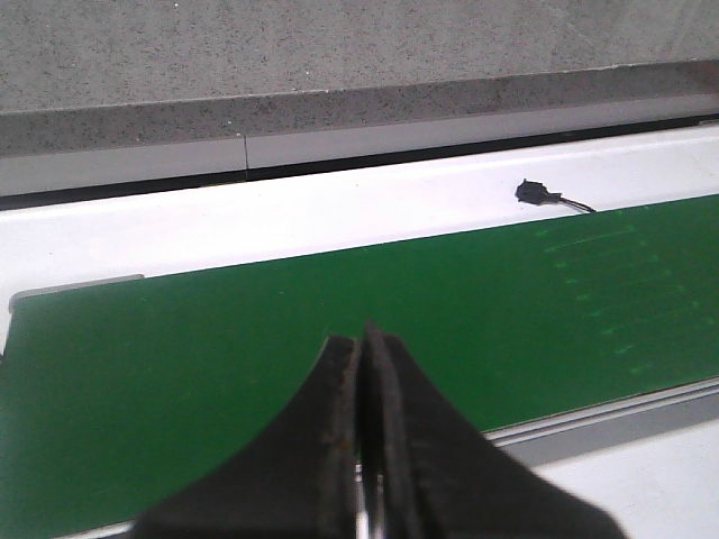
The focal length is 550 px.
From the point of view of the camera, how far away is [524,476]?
6.7 cm

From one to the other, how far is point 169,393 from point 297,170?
29.7cm

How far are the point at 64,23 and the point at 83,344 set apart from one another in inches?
11.49

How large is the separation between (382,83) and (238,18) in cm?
14.0

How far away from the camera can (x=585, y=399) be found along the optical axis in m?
0.319

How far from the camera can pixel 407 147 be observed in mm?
574

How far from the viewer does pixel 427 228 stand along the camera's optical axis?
1.680ft

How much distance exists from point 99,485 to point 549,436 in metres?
0.247

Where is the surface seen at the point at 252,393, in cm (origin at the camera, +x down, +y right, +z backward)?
(8.4, -6.1, -31.1)

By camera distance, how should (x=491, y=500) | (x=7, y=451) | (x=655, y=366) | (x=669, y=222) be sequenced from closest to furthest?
(x=491, y=500) → (x=7, y=451) → (x=655, y=366) → (x=669, y=222)

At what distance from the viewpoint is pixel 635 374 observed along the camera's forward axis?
330mm

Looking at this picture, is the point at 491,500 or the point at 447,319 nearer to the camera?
the point at 491,500

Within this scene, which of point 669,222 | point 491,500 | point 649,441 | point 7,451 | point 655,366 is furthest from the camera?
point 669,222

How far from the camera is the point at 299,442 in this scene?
7.4 cm

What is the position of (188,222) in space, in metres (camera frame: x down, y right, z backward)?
(-0.020, -0.155, -0.496)

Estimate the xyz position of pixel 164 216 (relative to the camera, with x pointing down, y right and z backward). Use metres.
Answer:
(-0.026, -0.178, -0.501)

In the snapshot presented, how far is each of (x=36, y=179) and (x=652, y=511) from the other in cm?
53.4

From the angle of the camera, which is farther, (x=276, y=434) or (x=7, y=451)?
(x=7, y=451)

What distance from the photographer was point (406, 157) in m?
0.582

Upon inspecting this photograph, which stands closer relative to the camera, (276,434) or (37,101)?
(276,434)

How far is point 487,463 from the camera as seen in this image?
0.069 m

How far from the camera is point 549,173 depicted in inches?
22.90

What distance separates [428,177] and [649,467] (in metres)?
0.318
